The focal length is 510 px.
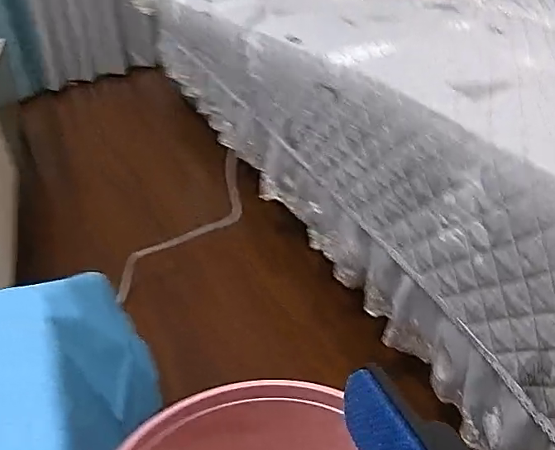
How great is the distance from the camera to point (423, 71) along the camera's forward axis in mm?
616

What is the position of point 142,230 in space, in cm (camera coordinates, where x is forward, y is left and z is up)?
(112.2, 30.4, -1.3)

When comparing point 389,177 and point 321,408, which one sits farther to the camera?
point 389,177

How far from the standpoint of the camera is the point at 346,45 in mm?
751

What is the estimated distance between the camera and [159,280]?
97.5cm

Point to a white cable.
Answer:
(190, 235)

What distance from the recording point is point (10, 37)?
6.024ft

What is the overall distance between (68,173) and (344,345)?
98.0cm

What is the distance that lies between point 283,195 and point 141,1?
105.2 centimetres

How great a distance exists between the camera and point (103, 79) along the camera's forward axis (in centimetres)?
215.7

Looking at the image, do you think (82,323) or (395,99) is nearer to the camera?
(82,323)

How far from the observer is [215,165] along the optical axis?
1.356 m

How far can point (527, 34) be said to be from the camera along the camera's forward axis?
78.8cm

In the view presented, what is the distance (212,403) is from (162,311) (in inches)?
20.62

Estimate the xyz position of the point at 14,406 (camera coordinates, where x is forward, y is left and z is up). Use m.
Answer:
(0.339, 0.199, -0.145)

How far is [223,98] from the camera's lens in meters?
1.197

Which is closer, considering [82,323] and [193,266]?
[82,323]

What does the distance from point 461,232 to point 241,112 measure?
2.225ft

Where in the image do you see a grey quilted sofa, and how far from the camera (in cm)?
[551,157], 42.2 cm
